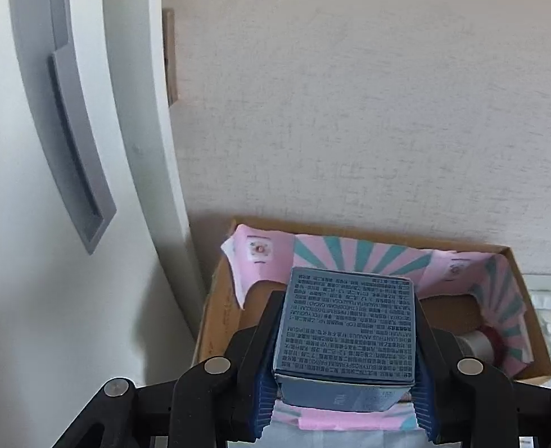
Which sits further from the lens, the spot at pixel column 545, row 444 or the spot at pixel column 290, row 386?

the spot at pixel column 290, row 386

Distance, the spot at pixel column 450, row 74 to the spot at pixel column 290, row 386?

0.237 m

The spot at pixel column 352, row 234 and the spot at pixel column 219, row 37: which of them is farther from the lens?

the spot at pixel column 352, row 234

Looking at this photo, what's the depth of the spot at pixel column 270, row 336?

0.093 m

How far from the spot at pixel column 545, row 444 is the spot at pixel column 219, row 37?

0.266 m

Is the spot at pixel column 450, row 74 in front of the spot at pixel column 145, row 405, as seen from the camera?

no

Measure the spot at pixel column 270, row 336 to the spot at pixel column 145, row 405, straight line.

0.040 m

